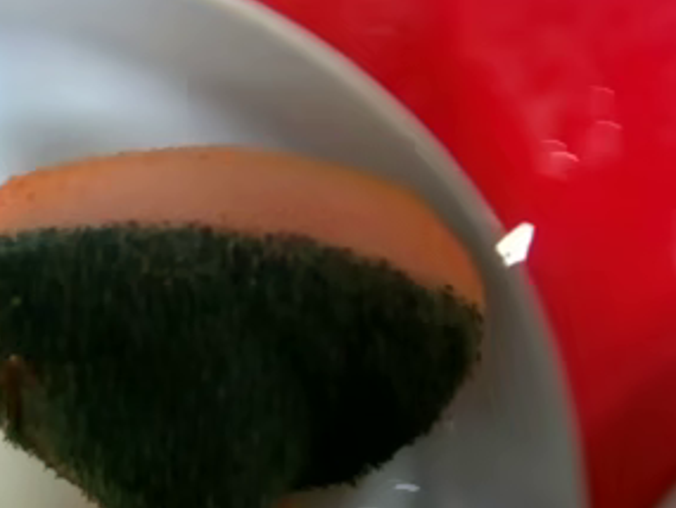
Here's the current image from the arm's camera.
From the viewpoint of this photo, point (271, 8) is 10.7 centimetres away.
The camera sees the sponge at pixel (212, 343) at a depth of 7.2 centimetres.
Of point (314, 46) and point (84, 392), the one farther from the camera is point (314, 46).
Measured from the camera, point (617, 321) is 15.4 centimetres away.
